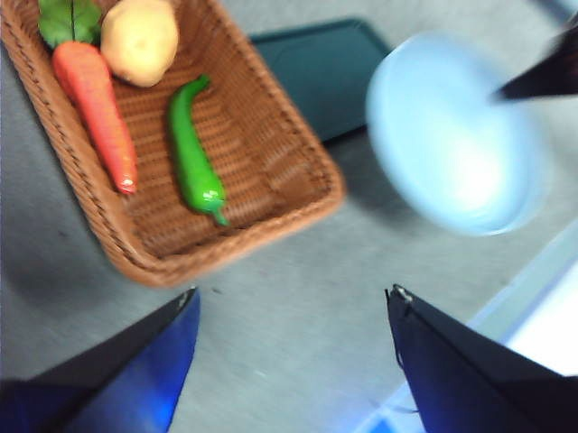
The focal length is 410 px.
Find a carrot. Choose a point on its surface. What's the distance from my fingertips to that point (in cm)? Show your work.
Where the fingertips would meet: at (298, 315), depth: about 12.3 cm
Carrot: at (94, 90), depth: about 32.9 cm
Forward = object depth - fingertip depth = 32.9 - 12.3 = 20.6 cm
Right of the fingertips: about -16.2 cm
Down from the fingertips: about -13.1 cm
Total distance = sqrt(forward^2 + right^2 + down^2) = sqrt(20.6^2 + (-16.2)^2 + (-13.1)^2) = 29.3 cm
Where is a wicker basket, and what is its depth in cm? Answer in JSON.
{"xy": [298, 153], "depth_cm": 36.7}
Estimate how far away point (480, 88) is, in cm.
42.2
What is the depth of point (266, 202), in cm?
37.8
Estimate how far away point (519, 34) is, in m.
0.766
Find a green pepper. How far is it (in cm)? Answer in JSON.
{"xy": [193, 152], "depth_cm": 34.0}
